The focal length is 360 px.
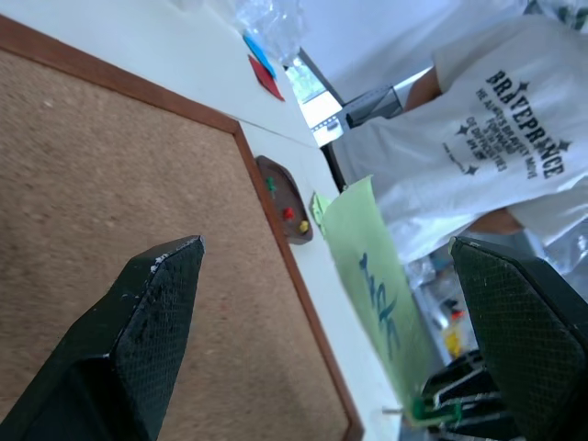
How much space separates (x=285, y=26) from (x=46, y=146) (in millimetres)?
500

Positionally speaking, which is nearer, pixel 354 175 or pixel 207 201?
pixel 207 201

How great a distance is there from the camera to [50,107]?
0.158 metres

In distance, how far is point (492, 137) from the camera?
0.820 meters

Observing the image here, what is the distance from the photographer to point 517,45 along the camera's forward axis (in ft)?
2.717

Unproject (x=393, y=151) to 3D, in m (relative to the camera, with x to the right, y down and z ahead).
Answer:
(0.244, -0.164, 0.872)

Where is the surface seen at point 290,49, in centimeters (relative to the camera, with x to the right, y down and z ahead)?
(-0.3, -29.5, 62.4)

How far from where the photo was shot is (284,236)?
32.2 centimetres

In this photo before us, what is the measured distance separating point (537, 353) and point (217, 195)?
21.6 centimetres

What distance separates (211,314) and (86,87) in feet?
0.441

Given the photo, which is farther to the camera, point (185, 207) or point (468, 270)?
point (185, 207)

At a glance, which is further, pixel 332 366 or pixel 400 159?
pixel 400 159

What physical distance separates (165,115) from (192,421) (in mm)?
181

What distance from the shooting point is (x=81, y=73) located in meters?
0.180

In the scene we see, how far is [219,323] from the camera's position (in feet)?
0.652

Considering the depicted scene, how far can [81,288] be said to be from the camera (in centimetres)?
13.6

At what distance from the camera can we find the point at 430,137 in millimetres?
857
